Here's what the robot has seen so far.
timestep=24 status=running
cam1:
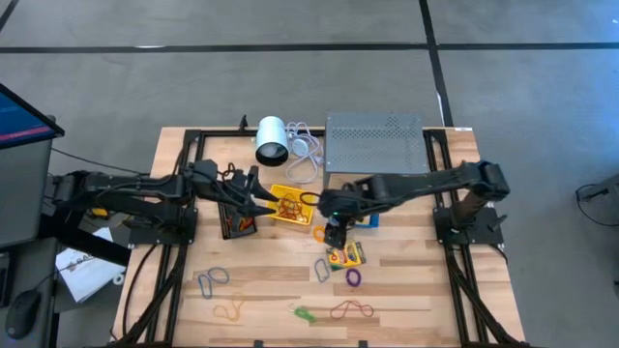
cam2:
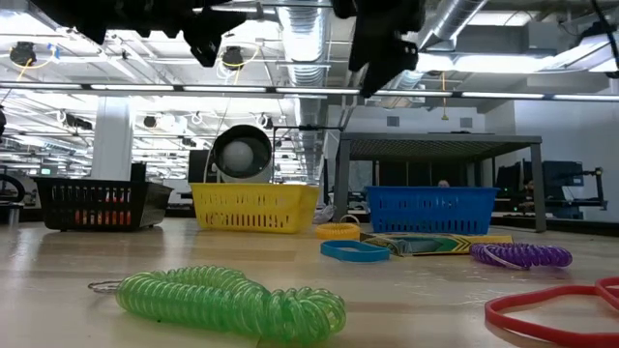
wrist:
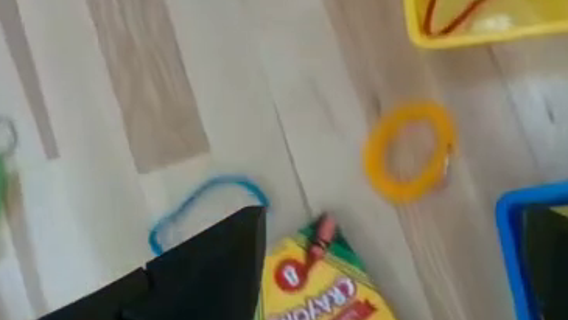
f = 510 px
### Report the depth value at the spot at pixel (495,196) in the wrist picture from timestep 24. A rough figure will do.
~257 millimeters.

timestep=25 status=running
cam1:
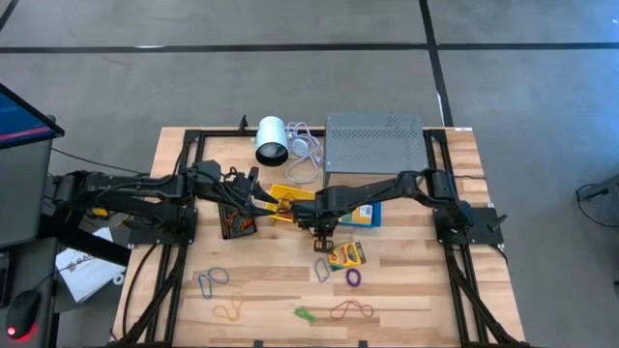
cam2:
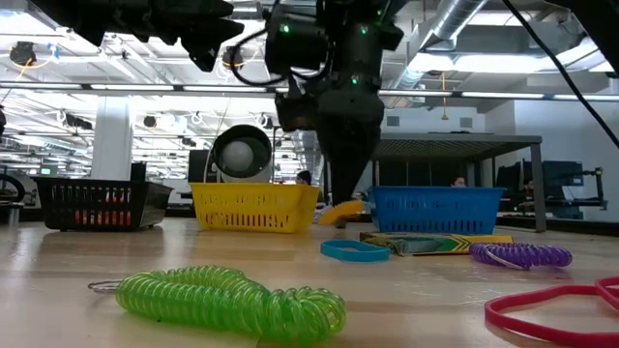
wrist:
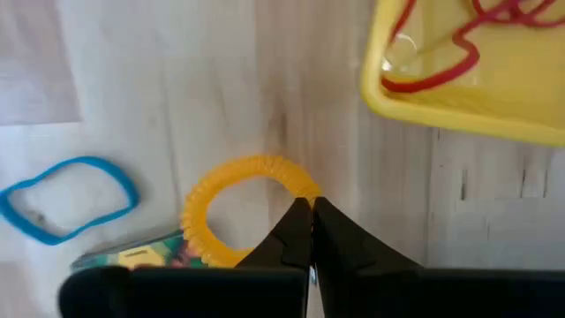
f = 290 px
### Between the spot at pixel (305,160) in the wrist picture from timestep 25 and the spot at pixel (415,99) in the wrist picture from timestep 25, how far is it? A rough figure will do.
~55 millimeters.

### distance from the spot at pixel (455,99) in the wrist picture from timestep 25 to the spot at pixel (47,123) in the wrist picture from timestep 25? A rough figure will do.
~192 millimeters.

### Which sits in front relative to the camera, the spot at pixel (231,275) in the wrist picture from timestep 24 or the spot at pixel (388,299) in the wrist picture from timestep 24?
The spot at pixel (231,275) in the wrist picture from timestep 24.

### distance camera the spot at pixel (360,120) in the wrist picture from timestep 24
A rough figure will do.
~275 millimeters.

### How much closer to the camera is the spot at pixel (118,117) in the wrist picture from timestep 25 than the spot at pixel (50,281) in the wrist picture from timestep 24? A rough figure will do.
181 millimeters.

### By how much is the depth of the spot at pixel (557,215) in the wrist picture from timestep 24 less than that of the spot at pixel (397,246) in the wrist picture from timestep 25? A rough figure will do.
51 millimeters.

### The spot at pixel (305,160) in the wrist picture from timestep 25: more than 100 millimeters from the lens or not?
Yes.

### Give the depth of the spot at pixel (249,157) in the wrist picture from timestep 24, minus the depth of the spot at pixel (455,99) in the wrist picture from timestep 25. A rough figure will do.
167 millimeters.

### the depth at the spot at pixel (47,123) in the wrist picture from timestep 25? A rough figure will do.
~140 millimeters.

